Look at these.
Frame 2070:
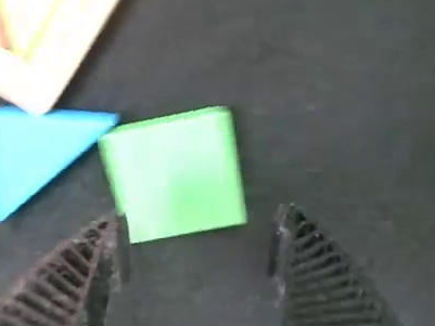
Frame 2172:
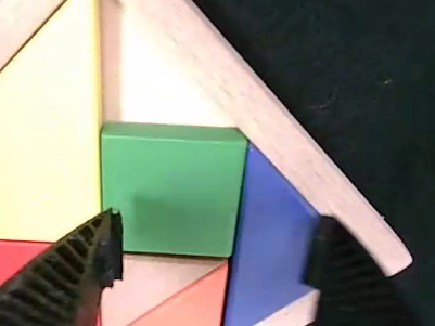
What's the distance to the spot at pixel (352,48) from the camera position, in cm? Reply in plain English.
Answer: 12.4 cm, roughly.
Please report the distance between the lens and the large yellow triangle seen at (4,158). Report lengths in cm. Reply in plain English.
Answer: Estimated at 12.7 cm.
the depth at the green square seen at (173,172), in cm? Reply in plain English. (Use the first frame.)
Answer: The camera is 14.0 cm from the green square seen at (173,172).
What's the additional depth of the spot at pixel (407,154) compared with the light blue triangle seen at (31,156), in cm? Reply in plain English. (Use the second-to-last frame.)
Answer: 2.6 cm more distance.
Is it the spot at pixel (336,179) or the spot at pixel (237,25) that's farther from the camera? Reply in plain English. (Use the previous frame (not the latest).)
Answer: I'd go with the spot at pixel (336,179).
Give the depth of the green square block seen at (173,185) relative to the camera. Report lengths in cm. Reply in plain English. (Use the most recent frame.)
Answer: 13.0 cm from the camera.
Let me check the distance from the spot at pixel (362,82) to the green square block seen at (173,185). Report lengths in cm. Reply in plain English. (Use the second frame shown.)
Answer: approx 5.4 cm
